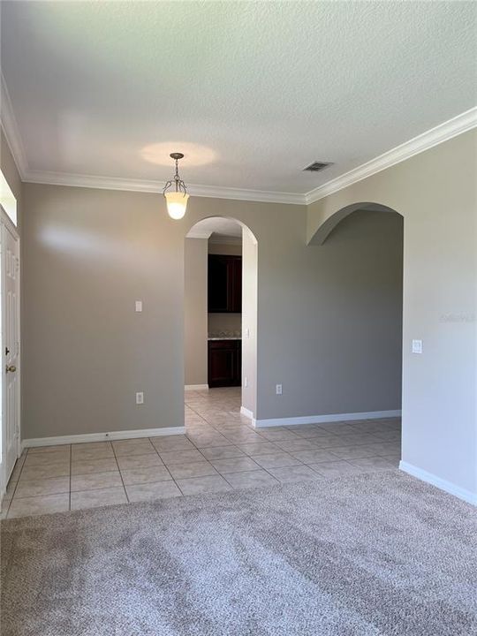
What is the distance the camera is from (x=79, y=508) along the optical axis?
124 inches

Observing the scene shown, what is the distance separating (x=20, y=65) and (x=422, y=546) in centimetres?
354

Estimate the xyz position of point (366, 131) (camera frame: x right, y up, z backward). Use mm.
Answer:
(975, 1427, -3527)

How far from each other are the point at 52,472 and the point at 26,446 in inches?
33.5

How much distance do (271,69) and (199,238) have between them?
18.4 ft

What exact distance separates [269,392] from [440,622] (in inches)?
140

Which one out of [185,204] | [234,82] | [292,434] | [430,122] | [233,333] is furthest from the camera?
[233,333]

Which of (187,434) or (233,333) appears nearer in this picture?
(187,434)

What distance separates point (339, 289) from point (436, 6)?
385 cm

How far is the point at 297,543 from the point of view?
8.73ft

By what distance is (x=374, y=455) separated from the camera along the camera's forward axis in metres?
4.40

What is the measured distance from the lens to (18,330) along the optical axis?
14.2ft

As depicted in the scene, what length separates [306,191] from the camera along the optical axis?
17.5 ft

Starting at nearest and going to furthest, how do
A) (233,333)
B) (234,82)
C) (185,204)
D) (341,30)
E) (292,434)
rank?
(341,30), (234,82), (185,204), (292,434), (233,333)

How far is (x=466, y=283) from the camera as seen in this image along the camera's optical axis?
329cm

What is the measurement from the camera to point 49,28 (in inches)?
88.2

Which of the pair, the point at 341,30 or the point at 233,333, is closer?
the point at 341,30

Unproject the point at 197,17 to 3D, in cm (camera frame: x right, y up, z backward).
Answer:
(-19, 140, -215)

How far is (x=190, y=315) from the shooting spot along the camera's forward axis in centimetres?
812

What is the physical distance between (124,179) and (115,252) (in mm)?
758

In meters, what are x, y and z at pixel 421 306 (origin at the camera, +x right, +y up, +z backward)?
(1.48, 0.09, -3.73)

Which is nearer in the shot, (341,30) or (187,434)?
(341,30)

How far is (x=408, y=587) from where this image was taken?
224 cm
